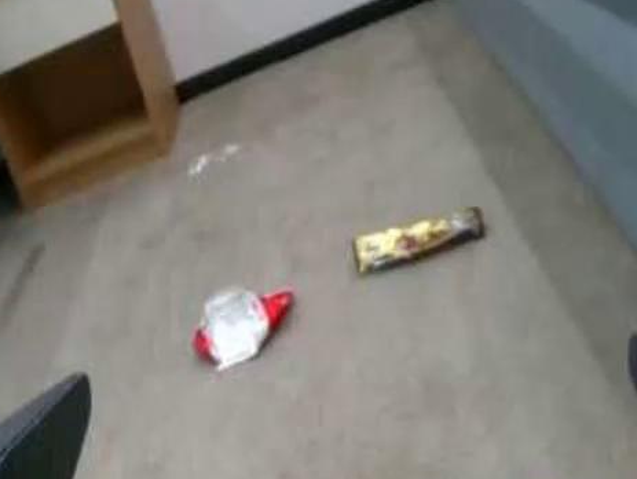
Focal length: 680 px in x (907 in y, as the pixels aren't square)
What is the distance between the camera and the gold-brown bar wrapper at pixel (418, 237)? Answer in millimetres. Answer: 1057 mm
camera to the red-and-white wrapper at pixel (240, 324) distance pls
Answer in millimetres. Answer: 1011 mm
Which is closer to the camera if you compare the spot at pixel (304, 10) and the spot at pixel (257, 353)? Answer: the spot at pixel (257, 353)
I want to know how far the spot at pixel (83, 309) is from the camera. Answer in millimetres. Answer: 1284 mm
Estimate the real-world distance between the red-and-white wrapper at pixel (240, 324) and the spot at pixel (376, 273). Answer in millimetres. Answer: 219 mm
